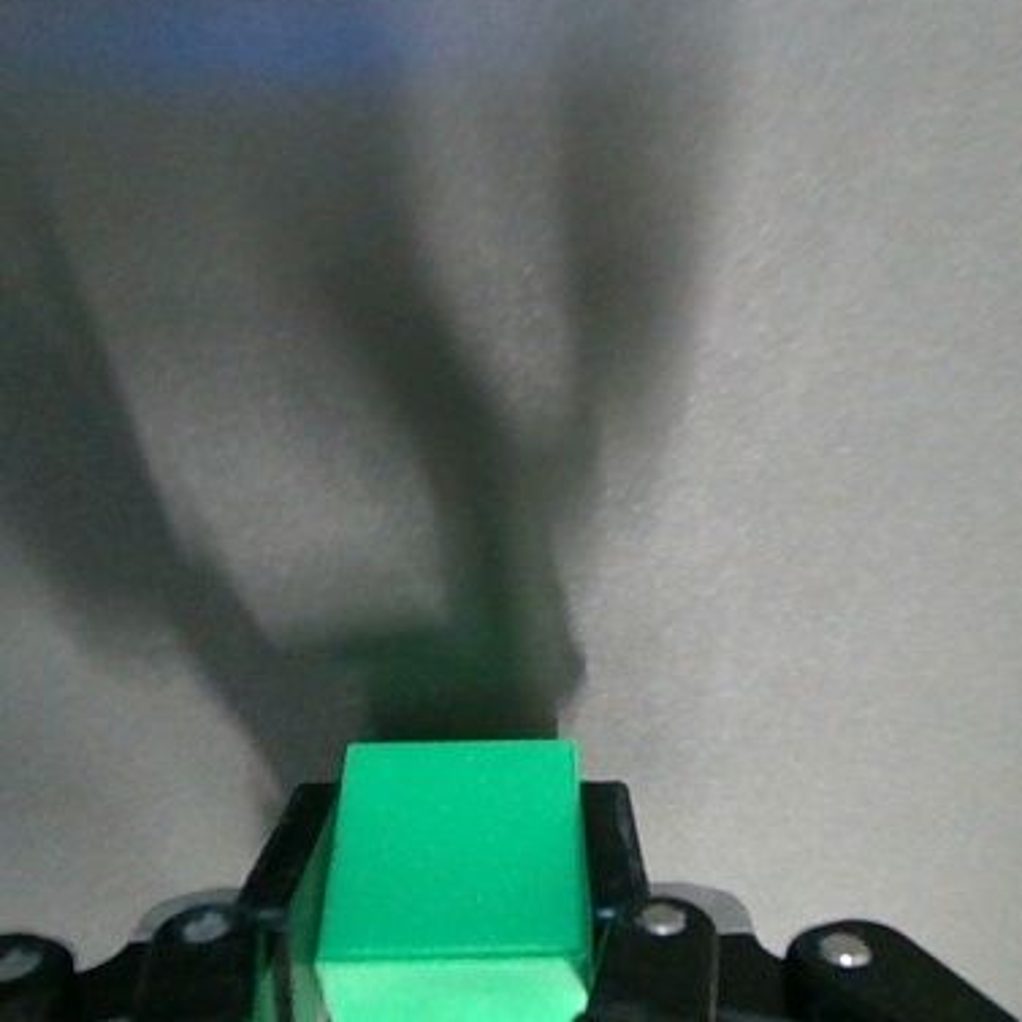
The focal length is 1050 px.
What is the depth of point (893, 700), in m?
0.178
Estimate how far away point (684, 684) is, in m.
0.170
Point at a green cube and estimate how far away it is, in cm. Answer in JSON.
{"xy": [456, 920], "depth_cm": 13.1}
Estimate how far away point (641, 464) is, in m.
0.143
